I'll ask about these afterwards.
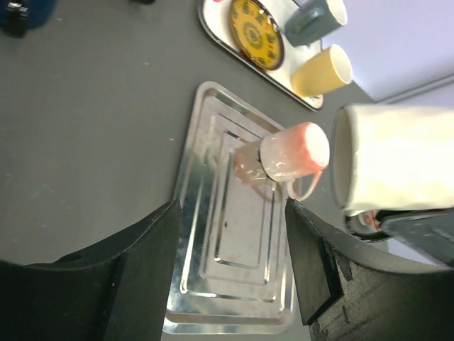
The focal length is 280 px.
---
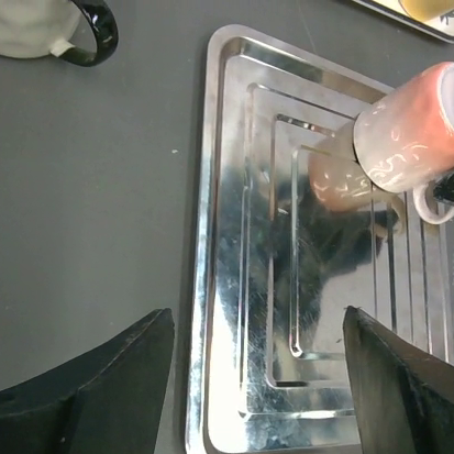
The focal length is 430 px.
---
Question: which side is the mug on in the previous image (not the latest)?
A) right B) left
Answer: A

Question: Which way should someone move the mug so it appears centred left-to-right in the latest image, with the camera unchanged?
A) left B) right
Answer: B

